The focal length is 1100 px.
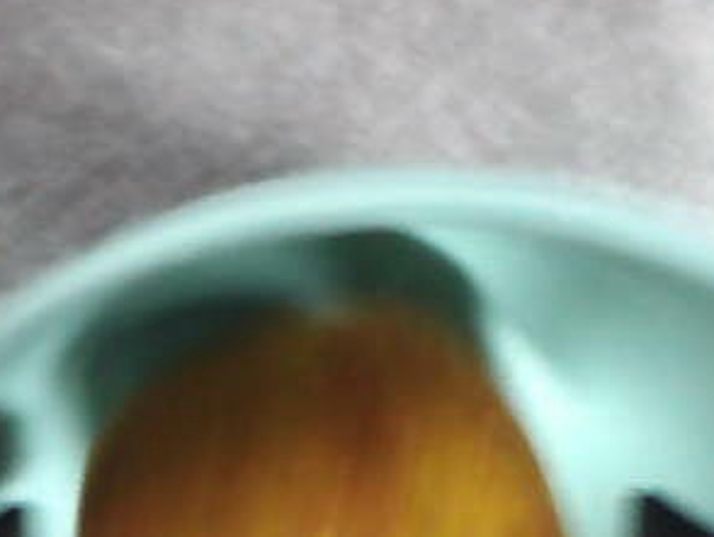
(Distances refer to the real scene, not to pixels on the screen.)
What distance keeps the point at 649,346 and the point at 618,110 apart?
0.03 meters

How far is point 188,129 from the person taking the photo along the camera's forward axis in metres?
0.14

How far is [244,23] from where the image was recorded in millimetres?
134

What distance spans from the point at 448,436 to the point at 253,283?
0.03 metres

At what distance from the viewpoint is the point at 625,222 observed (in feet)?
0.48

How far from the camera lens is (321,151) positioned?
0.14m

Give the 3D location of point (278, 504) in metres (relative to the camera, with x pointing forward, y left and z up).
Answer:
(0.103, 0.007, -0.022)

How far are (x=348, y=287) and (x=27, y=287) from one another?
44 mm

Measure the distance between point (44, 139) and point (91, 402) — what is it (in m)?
0.03

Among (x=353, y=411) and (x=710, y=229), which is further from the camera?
(x=710, y=229)

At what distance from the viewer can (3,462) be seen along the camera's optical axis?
0.424 ft

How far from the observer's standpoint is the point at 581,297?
149mm

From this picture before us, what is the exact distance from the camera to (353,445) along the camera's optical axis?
0.346ft

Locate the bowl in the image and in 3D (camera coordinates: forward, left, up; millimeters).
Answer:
[513, 198], at (144, -20, 9)

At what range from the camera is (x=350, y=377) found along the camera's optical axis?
4.29 inches

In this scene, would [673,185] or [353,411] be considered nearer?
[353,411]

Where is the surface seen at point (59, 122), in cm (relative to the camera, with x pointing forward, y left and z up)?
(13.6, 3.7, 1.8)
